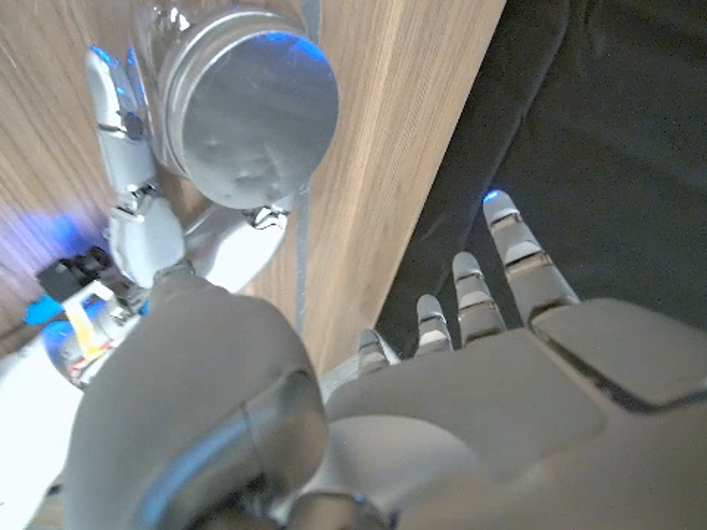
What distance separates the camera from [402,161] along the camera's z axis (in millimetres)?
419

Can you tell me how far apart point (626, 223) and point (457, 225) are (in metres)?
0.21

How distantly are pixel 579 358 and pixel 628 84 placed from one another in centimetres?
35.0

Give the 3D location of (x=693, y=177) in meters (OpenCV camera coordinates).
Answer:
(0.290, -0.068, 0.276)

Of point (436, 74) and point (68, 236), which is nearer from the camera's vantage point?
point (68, 236)

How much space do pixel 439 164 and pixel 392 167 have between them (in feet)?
0.30

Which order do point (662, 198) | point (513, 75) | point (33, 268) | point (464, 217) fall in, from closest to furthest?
1. point (33, 268)
2. point (662, 198)
3. point (513, 75)
4. point (464, 217)

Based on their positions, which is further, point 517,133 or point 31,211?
point 517,133

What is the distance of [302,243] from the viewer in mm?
412

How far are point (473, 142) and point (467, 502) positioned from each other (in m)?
0.45

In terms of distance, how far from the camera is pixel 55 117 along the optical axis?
0.20 m

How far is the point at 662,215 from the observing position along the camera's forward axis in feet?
0.99

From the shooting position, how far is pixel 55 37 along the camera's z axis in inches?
7.24

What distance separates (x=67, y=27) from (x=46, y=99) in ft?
0.13

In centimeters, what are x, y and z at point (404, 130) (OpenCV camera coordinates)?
(5.9, -14.3, 38.5)

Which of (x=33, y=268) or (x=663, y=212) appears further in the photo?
(x=663, y=212)

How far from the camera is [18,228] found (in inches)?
8.98

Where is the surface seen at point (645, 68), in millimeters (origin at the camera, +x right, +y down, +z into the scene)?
(249, -153, 280)

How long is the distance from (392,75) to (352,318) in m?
0.41

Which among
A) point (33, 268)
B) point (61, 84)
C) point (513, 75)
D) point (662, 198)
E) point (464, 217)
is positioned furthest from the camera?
point (464, 217)

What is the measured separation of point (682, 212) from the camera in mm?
289

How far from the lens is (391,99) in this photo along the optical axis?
34.3 centimetres

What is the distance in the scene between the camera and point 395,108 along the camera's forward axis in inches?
13.95
